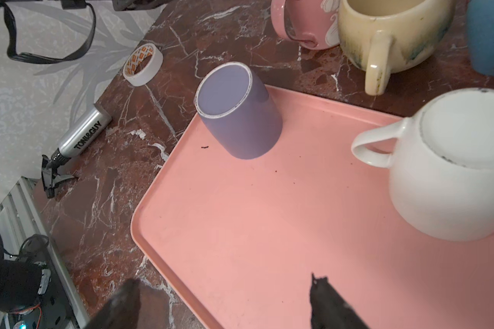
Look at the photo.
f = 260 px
Q1. The length of the purple mug at (235, 104) is what?
A1. 0.114m

Q2. gripper aperture needed for the purple mug at (235, 104)?
A2. 0.078m

Q3. Now determine: the purple mug at (235, 104) or the white mug at (466, 162), which is farther from the camera?
A3. The purple mug

